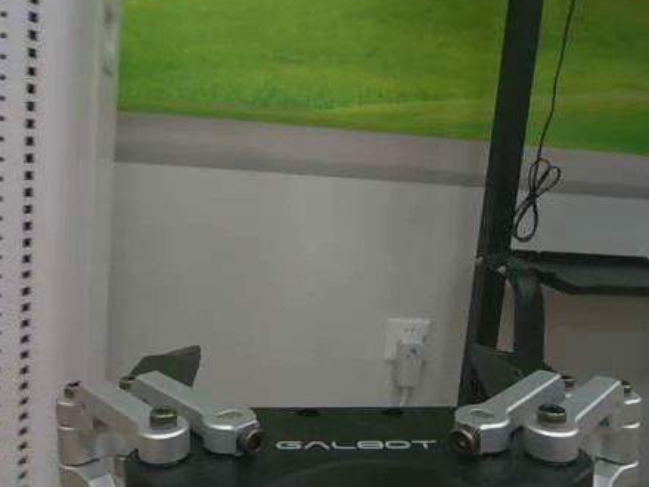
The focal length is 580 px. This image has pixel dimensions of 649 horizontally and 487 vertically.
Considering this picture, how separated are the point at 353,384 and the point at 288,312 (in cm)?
19.1

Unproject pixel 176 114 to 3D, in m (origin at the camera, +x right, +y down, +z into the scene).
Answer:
(-0.249, -0.216, 0.960)

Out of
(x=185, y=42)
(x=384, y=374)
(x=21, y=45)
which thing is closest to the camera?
(x=21, y=45)

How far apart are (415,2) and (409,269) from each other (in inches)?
18.61

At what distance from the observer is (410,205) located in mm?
1059

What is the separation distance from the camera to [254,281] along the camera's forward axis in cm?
103.6

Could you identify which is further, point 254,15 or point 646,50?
point 646,50

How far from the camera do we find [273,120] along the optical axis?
3.243 ft

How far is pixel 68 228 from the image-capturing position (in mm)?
505

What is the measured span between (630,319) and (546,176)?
0.354 metres

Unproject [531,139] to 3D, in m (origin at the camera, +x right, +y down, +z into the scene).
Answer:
(0.381, -0.192, 1.073)

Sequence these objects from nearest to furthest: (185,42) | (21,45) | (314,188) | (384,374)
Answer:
(21,45) < (185,42) < (314,188) < (384,374)

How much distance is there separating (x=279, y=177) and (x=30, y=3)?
0.595m

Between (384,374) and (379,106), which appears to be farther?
(384,374)

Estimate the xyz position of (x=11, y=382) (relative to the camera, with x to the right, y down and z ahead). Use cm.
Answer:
(-26.5, 11.8, 48.5)

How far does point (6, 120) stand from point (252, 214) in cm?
58.2

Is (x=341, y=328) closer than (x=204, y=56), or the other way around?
(x=204, y=56)

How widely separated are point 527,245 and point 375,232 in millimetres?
297

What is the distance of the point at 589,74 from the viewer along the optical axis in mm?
1069

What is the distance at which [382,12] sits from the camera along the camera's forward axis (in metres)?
0.986

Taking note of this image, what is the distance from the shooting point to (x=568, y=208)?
111.3cm

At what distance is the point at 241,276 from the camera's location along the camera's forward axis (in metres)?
1.031

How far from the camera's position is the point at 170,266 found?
1.006m
